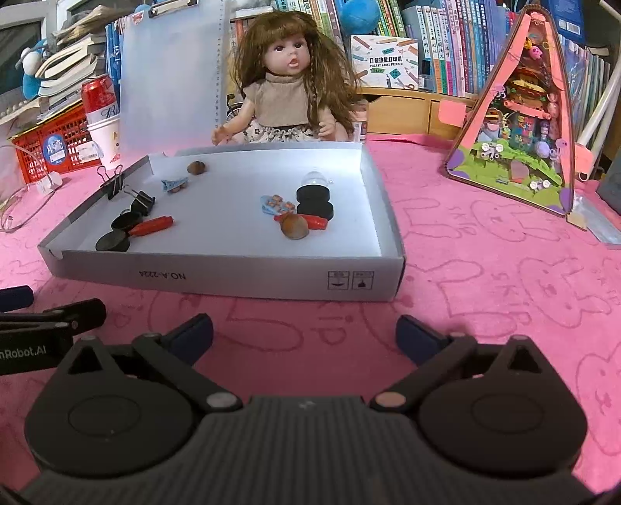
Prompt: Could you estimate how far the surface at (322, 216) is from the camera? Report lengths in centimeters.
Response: 24.9

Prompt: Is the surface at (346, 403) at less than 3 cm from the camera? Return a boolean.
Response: false

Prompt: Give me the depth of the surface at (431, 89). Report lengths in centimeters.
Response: 41.7

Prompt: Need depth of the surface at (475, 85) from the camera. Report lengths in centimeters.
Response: 42.8

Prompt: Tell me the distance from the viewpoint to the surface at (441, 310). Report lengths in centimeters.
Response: 16.8

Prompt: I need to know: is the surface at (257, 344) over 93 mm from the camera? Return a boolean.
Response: true

